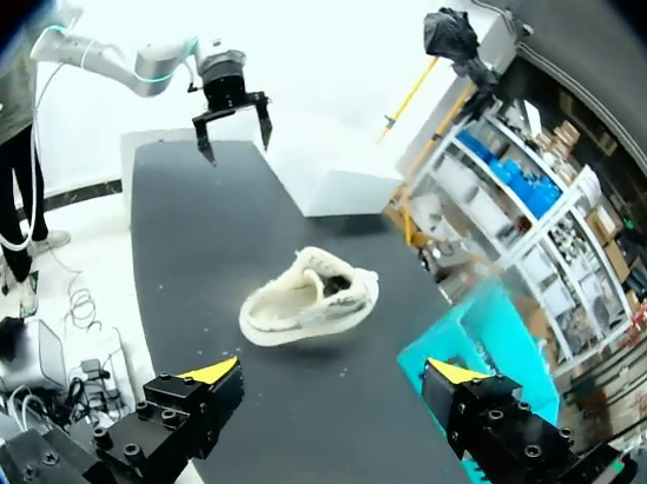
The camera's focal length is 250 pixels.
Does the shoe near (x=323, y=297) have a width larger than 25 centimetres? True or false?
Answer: false
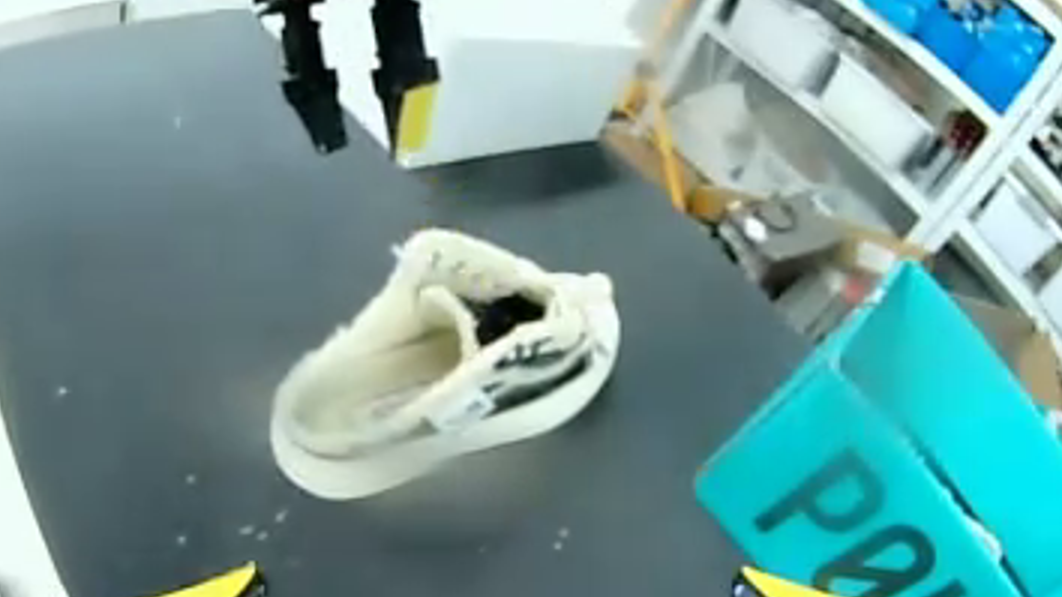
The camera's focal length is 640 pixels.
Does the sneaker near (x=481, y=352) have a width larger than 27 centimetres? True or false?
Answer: false
